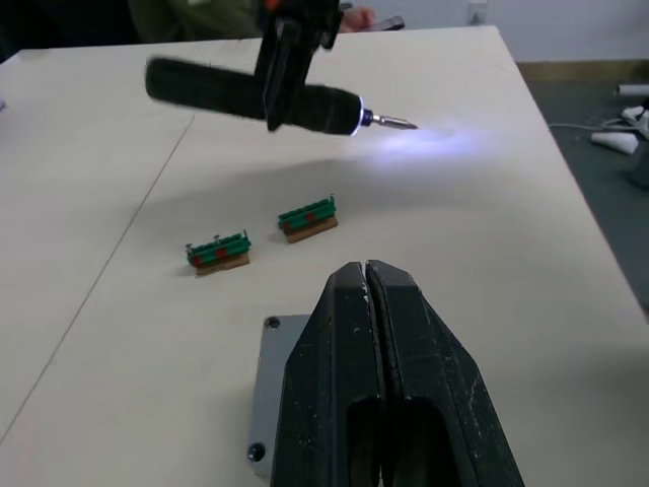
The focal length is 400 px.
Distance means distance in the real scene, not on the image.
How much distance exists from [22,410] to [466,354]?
0.873 ft

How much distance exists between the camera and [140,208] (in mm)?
351

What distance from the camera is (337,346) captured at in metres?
0.063

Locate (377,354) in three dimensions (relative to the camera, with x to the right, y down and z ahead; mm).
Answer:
(9, 18, 64)

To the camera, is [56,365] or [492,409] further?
[56,365]

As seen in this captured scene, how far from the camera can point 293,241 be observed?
0.295 metres

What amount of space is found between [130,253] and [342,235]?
0.166 metres

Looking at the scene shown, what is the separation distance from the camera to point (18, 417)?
0.226 m

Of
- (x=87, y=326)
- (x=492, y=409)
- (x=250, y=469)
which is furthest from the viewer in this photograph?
(x=87, y=326)

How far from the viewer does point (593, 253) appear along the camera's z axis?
10.58 inches

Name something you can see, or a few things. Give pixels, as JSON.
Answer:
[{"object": "lid", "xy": [269, 391]}]

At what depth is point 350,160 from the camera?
0.350 metres

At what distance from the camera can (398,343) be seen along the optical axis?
6.3 cm

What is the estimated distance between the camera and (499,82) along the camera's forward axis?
1.432 feet

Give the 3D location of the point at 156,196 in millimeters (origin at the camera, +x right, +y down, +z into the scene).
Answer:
(-149, -39, 359)

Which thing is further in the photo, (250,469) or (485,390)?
(250,469)

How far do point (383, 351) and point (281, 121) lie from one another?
0.232m
